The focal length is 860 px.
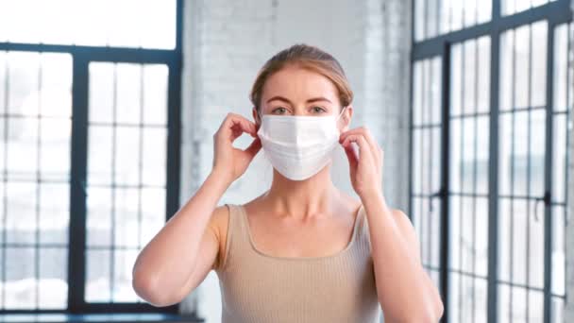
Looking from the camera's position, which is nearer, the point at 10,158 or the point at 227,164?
the point at 227,164

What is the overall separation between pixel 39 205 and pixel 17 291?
0.61 metres

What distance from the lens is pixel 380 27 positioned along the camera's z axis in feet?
18.2

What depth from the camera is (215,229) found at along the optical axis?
1.62 metres

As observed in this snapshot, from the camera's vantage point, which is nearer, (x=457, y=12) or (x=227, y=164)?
(x=227, y=164)

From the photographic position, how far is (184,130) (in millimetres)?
5953

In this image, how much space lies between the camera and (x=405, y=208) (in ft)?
18.5

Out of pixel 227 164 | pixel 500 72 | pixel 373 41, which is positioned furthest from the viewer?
pixel 373 41

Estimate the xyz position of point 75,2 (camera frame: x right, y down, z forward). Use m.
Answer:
(-1.44, -1.09, 5.91)

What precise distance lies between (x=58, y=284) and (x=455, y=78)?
304 centimetres

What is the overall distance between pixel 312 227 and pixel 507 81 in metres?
3.22

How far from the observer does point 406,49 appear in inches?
221

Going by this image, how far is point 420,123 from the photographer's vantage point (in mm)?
5539

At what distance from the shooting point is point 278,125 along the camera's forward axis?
1.58 meters

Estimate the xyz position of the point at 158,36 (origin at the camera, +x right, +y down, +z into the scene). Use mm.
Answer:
(-899, -873, 6027)

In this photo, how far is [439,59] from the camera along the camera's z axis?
530cm

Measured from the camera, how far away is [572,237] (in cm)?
367

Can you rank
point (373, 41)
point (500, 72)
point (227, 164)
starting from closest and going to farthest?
point (227, 164)
point (500, 72)
point (373, 41)

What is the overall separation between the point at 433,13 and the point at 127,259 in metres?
2.69

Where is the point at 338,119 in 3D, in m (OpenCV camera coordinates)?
(0.10, -0.08, 1.63)

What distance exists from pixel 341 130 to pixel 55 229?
15.3 feet

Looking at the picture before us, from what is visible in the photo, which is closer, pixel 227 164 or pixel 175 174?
pixel 227 164

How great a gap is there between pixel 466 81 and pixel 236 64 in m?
1.56
